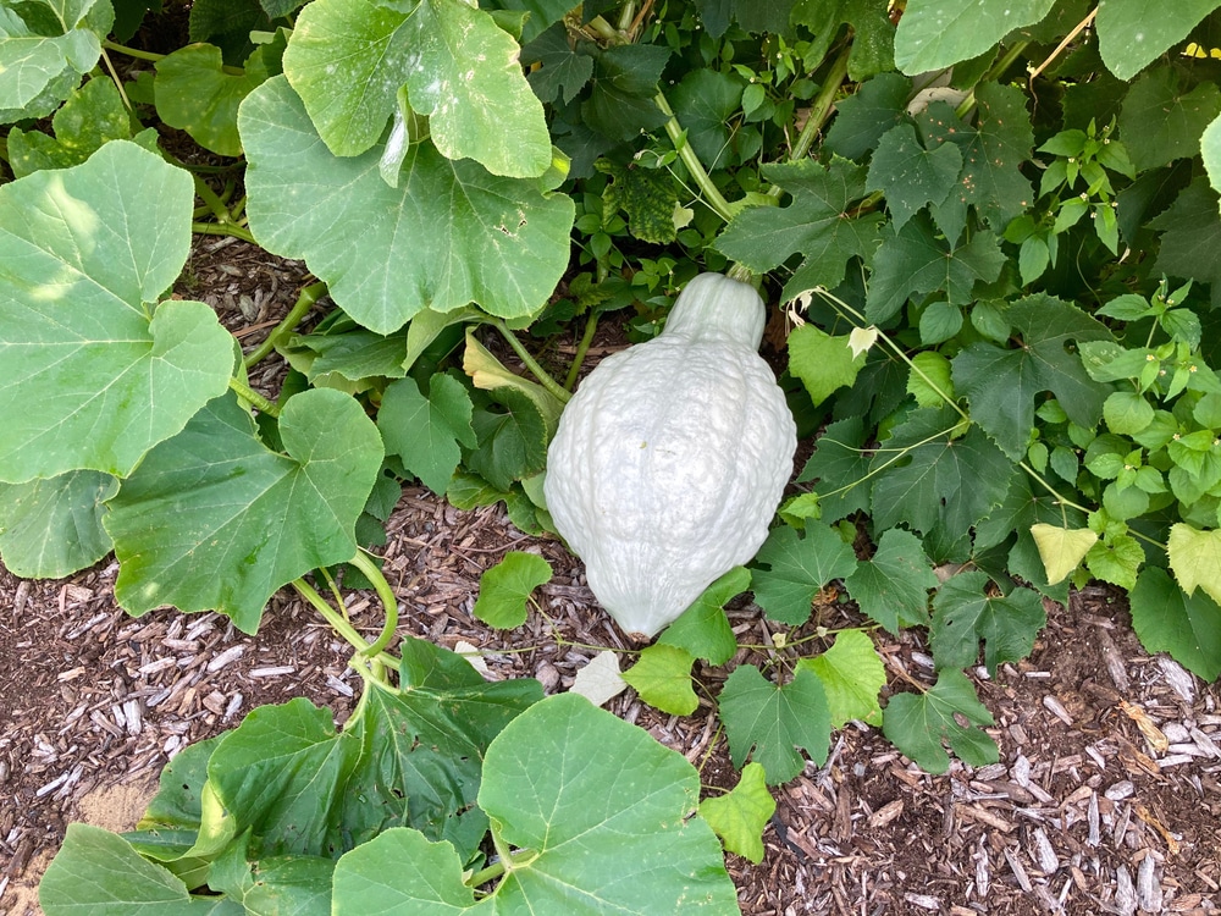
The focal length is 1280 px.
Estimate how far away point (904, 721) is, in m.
1.167
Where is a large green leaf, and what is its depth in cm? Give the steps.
Pixel: (399, 222)
Opposite edges: (248, 169), (558, 279)
Apparent size = √((558 - 248)² + (279 - 169)²) = 329 px
True size ≈ 28.4 cm
Distance = focal length · true size / apparent size = 1280 · 28.4 / 329 = 110.5 cm
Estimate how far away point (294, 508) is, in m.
1.118
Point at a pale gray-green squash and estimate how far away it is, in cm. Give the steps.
Pixel: (674, 457)
Opposite edges: (618, 623), (735, 281)
Apparent size = √((735 - 618)² + (623 - 281)²) = 361 px
True size ≈ 33.1 cm
Distance = focal length · true size / apparent size = 1280 · 33.1 / 361 = 117.4 cm
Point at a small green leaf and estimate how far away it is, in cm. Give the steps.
Pixel: (806, 225)
Opposite edges: (728, 257), (863, 196)
Apparent size = √((863 - 728)² + (257 - 196)²) = 148 px
True size ≈ 13.7 cm
Distance = focal length · true size / apparent size = 1280 · 13.7 / 148 = 118.5 cm
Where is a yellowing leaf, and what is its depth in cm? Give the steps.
Pixel: (741, 814)
Opposite edges: (736, 853), (750, 763)
Apparent size = √((750 - 736)² + (853 - 763)²) = 91 px
True size ≈ 7.6 cm
Distance = focal length · true size / apparent size = 1280 · 7.6 / 91 = 106.9 cm
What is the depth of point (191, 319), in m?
1.027
